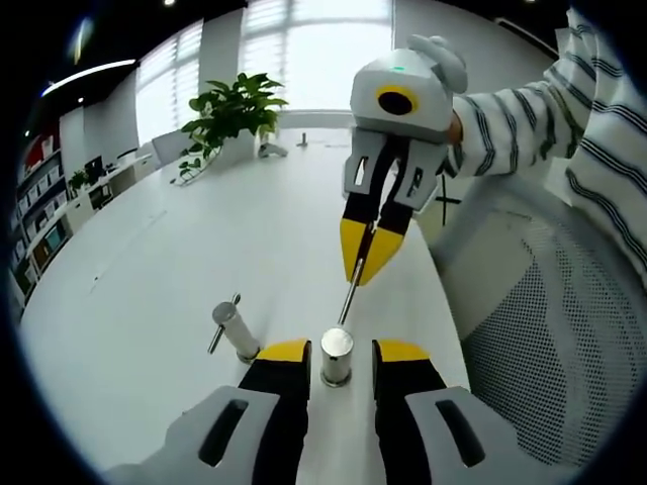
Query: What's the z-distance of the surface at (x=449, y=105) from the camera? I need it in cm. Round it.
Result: 11
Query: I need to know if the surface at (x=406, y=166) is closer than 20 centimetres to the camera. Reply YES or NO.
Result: YES.
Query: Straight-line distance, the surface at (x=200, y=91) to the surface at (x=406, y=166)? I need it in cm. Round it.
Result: 318
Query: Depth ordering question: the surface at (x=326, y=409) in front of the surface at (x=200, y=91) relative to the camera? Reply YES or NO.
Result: YES.
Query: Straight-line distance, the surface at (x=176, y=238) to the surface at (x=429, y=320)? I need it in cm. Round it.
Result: 41
